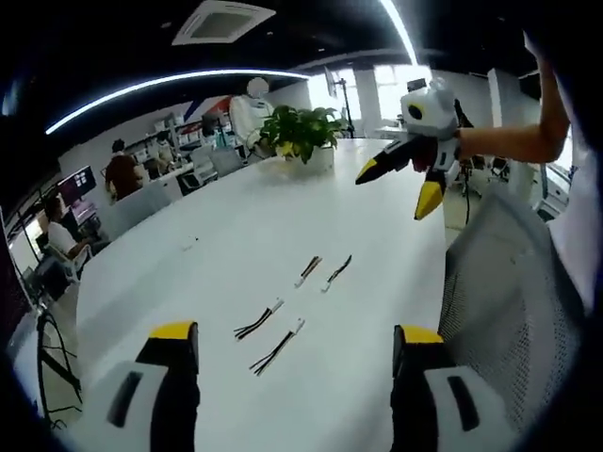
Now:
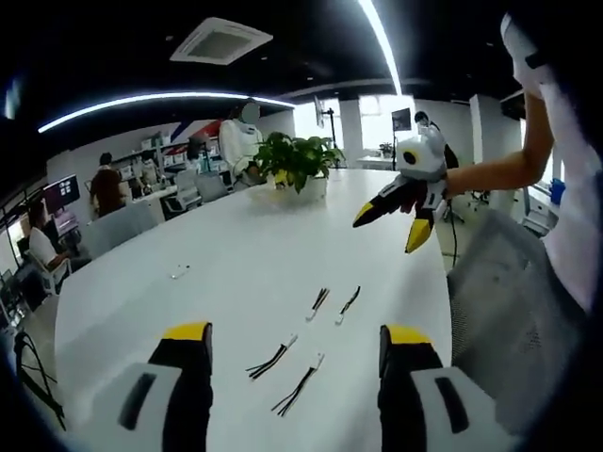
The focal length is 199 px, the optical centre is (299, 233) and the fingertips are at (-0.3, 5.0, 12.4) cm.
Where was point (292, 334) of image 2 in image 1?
[278, 298]
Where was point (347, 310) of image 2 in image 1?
[334, 278]
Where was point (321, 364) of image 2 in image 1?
[301, 329]
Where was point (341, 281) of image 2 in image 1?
[335, 249]
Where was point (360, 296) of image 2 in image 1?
[350, 265]
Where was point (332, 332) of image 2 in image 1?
[316, 299]
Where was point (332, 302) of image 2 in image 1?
[321, 270]
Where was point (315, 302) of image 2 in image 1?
[304, 270]
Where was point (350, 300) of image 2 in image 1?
[339, 269]
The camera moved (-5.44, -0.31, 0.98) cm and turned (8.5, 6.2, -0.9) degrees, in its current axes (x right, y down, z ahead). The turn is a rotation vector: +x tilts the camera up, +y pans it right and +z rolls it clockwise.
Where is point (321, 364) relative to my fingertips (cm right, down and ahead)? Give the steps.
In image 1: (301, 329)
Lens distortion: too large to triangulate
Depth: about 21.5 cm
Right of the camera: about 2.8 cm
Down from the camera: about 16.9 cm
Offset = (right, down, depth) - fingertips = (2.8, 16.9, 21.5) - (-0.3, 5.0, 12.4) = (3.1, 11.9, 9.1) cm
Would the fingertips close on that exact spot? no
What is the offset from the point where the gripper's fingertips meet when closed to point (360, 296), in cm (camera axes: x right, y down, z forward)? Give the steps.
In image 1: (350, 265)
Lens distortion: too large to triangulate
Depth: about 32.7 cm
Right of the camera: about 10.7 cm
Down from the camera: about 10.9 cm
Offset = (right, down, depth) - fingertips = (10.7, 10.9, 32.7) - (-0.3, 5.0, 12.4) = (11.0, 5.9, 20.3) cm
Would the fingertips close on that exact spot? no
